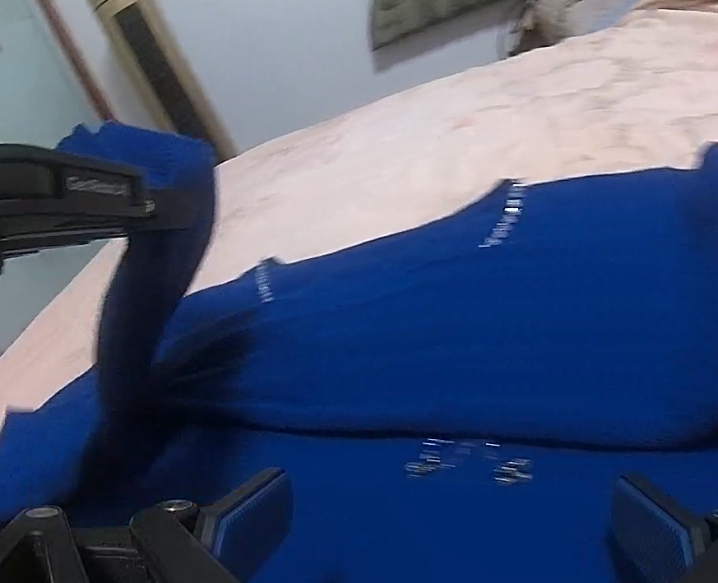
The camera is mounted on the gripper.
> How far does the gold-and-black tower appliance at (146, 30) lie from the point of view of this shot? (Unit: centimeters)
Roughly 123.3 centimeters.
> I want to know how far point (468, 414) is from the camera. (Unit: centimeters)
Roughly 21.6 centimeters.
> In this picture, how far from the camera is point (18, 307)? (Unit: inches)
Roughly 44.7 inches.
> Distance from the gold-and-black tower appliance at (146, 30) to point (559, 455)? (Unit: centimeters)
Roughly 134.5 centimeters.
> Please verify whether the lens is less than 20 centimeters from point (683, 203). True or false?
False.
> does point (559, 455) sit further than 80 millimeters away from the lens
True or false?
True.
